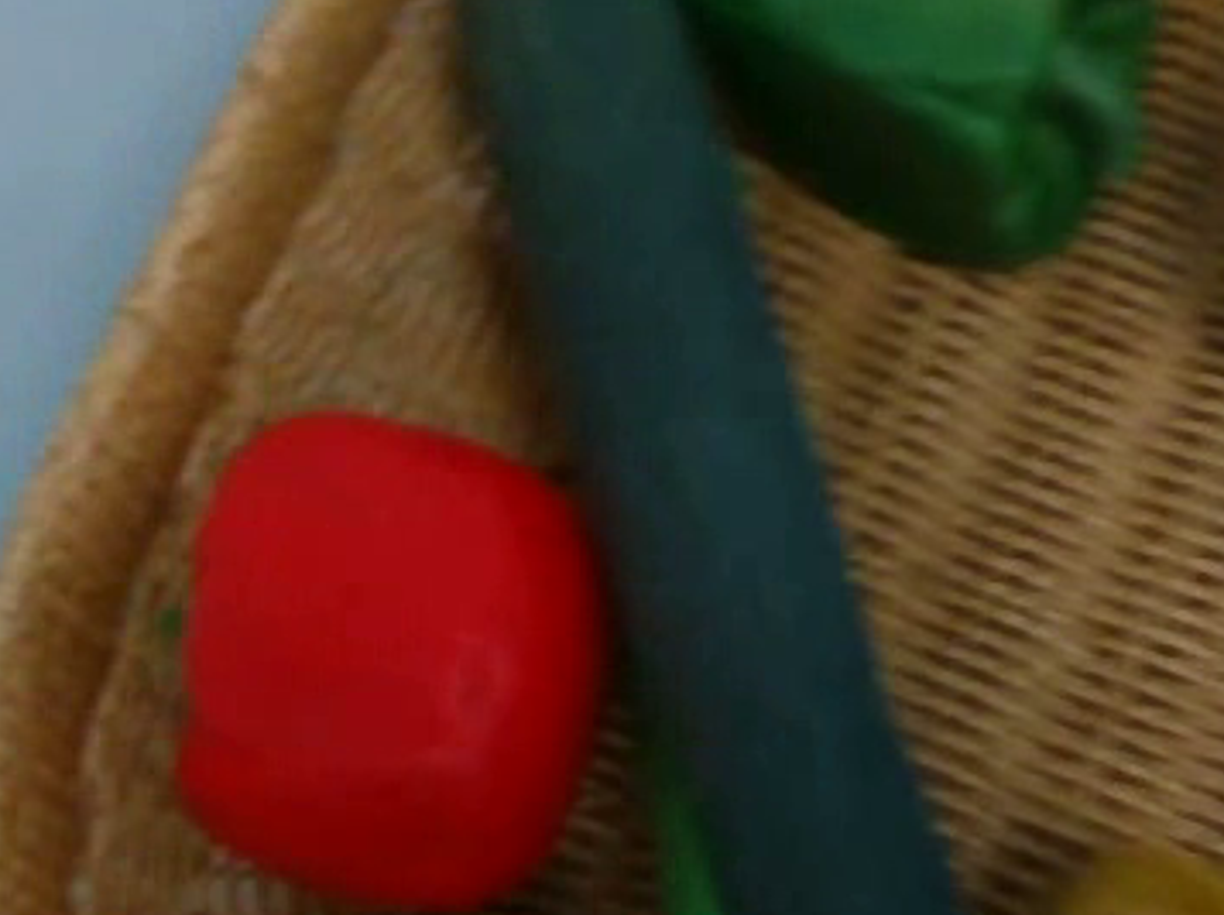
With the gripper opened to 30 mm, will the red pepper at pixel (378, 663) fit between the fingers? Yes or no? No.
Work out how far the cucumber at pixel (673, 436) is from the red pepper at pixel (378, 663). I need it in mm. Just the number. 56
